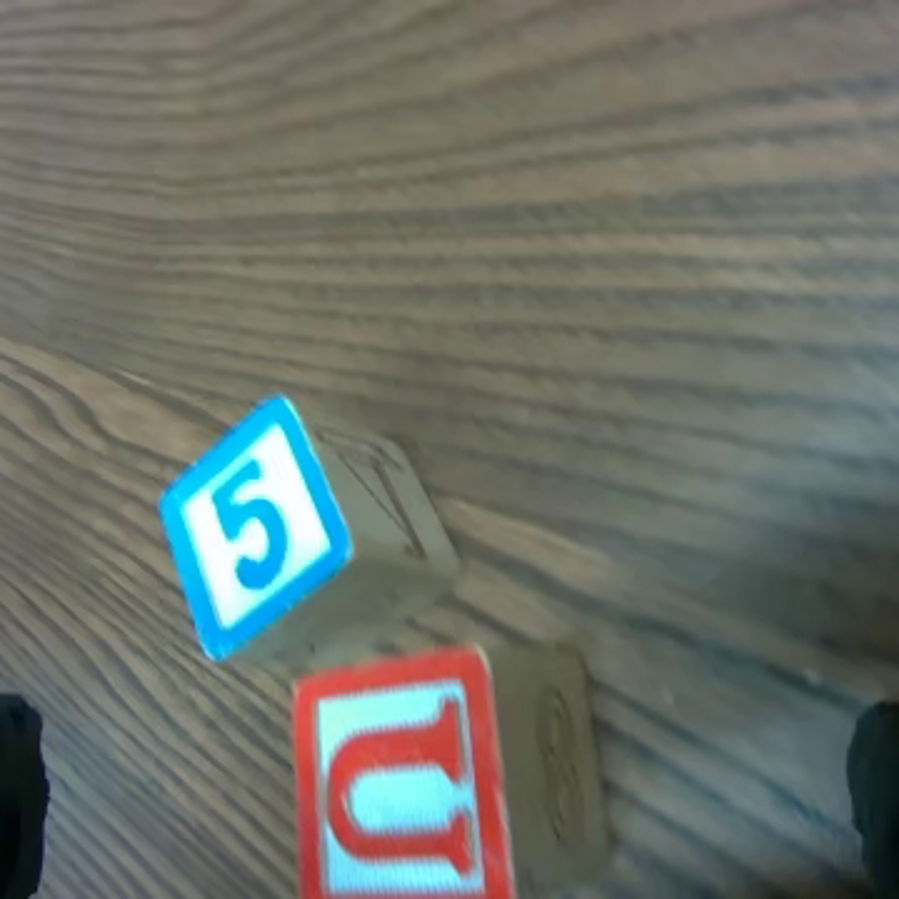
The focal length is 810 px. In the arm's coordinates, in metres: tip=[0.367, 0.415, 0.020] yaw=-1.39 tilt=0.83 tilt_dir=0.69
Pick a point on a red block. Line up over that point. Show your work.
Red block: at (453, 837)
Spot straight below the gripper: (465, 742)
Error right in the picture ≈ -0.001 m
Error up in the picture ≈ -0.010 m
Picture right, in the arm's axes = (cos(yaw), sin(yaw)) = (cos(-1.39), sin(-1.39)) = (0.180, -0.984)
Picture up, in the arm's axes = (-sin(yaw), cos(yaw)) = (0.984, 0.180)
Move = error right × picture right + error up × picture up = -0.001 × (0.180, -0.984) + (-0.010) × (0.984, 0.180) = (-0.010, -0.001) m
New position = tip + move = (0.367, 0.415) + (-0.010, -0.001) = (0.357, 0.414) m
Distance to move = √((-0.010)² + (-0.001)²) = 0.010 m
Lined up already (within 0.02 m)? 0.010 < 0.02, so yes
